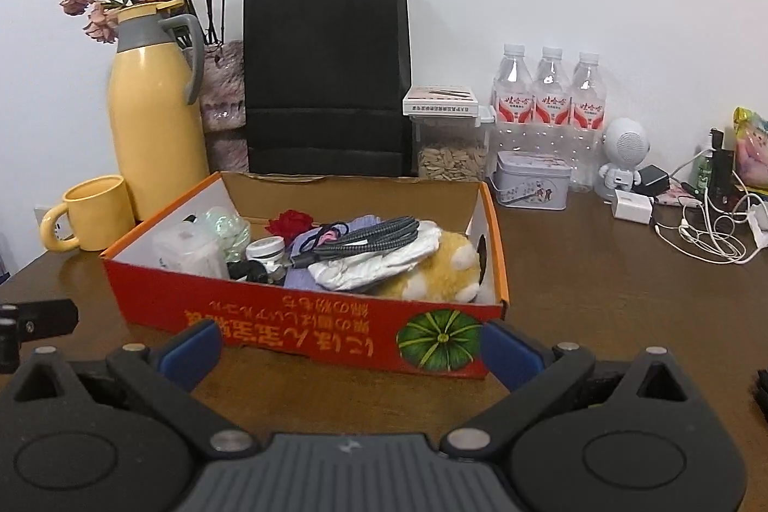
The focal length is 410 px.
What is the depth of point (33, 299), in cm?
36.6
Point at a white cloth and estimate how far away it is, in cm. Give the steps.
Pixel: (351, 272)
Endpoints: (318, 283), (440, 235)
Size in pixels = sqrt((440 - 318)^2 + (283 - 235)^2) = 131 px
Actual size ≈ 10.0 cm
Distance = focal length * actual size / size in pixels = 410 * 10.0 / 131 = 31.3 cm
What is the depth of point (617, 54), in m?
0.521
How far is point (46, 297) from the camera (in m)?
0.371
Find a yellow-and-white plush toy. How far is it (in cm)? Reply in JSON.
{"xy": [448, 275], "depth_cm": 31.2}
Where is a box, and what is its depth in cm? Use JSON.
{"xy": [345, 329], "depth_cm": 27.0}
